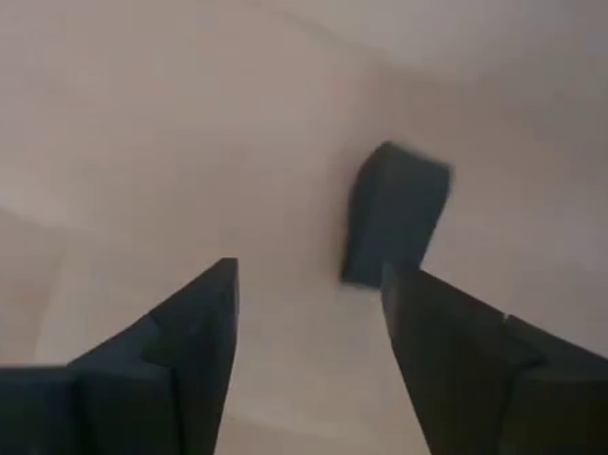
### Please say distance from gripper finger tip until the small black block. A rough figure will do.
6 cm

